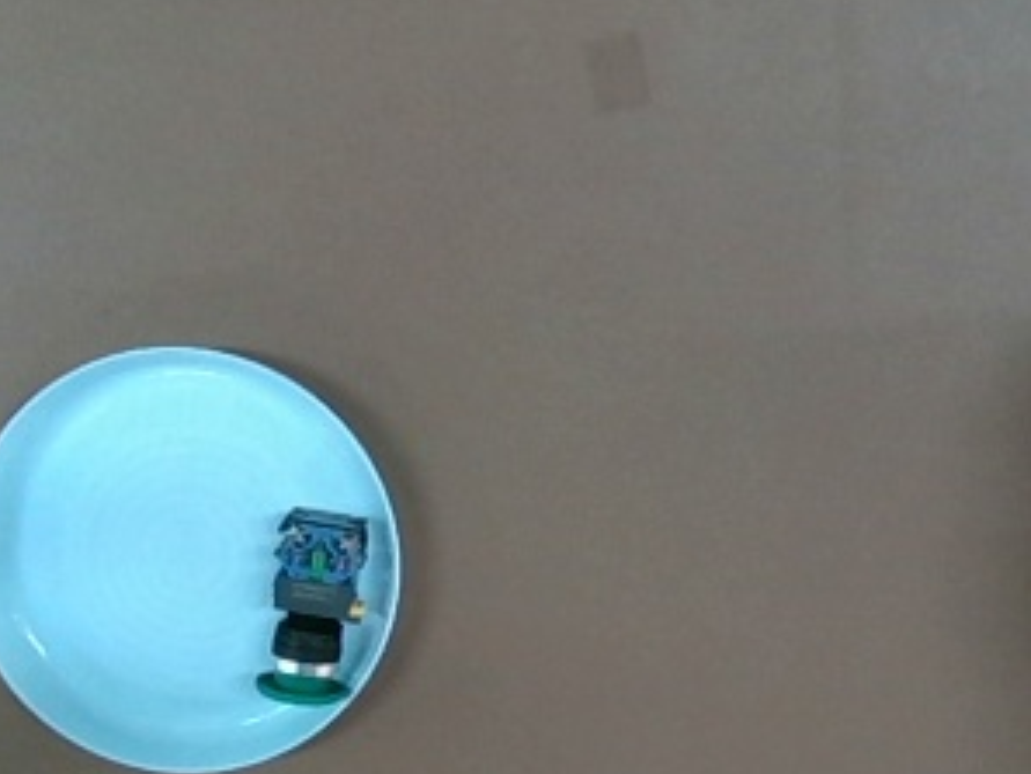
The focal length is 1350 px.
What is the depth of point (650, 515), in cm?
58.6
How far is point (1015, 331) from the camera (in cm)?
57.6
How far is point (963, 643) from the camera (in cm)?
59.4
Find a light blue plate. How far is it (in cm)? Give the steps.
Location: (133, 494)
Edges: (180, 348), (180, 772)
Size in the image = 772 - 348 = 424 px
Physical size: about 18.4 cm
Distance = focal length * physical size / size in the image = 1350 * 18.4 / 424 = 58.6 cm
